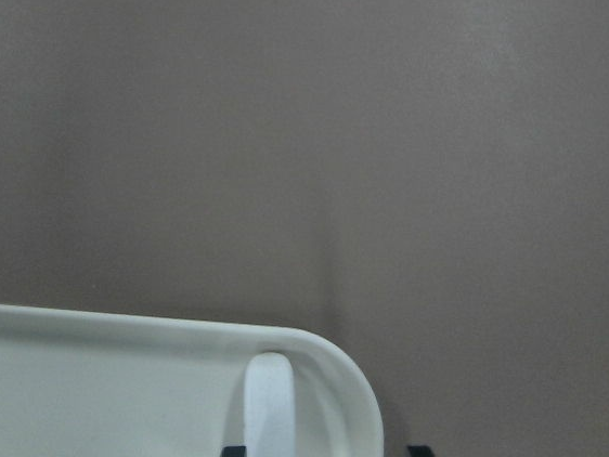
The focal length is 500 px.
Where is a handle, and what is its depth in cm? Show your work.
Location: (269, 402)
Edge pixels: (244, 404), (295, 404)
Span in the image = 295 − 244 = 51 px
Real span ≈ 1.8 cm
Distance from the camera = focal length × real span ÷ span in the image = 500 × 1.8 ÷ 51 = 17.6 cm
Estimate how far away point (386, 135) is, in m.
0.227
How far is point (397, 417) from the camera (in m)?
0.187
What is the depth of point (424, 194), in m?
0.218
